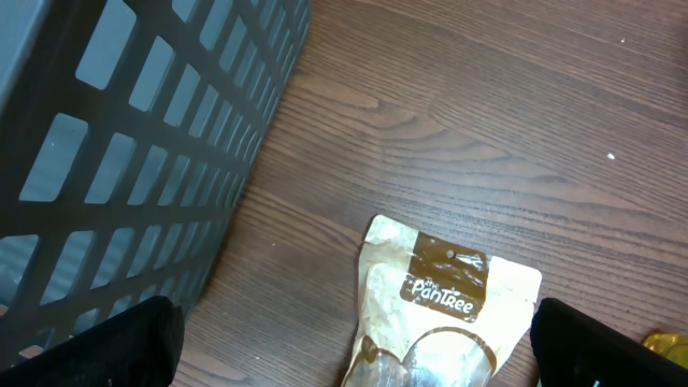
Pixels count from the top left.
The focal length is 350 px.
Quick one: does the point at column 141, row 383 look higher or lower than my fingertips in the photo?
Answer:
Lower.
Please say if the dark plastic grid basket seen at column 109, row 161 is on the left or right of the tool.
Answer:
Left.
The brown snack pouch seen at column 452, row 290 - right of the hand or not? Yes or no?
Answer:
Yes.
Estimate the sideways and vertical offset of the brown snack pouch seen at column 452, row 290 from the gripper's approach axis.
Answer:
Right: 9.3 cm and down: 13.4 cm.
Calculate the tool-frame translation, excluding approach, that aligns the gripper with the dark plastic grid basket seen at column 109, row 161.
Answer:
Left: 8.6 cm and up: 2.7 cm.
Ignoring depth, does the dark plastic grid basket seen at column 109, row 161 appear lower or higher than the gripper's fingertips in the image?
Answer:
Higher.
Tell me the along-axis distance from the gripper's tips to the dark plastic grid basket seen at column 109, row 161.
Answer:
4.9 cm.
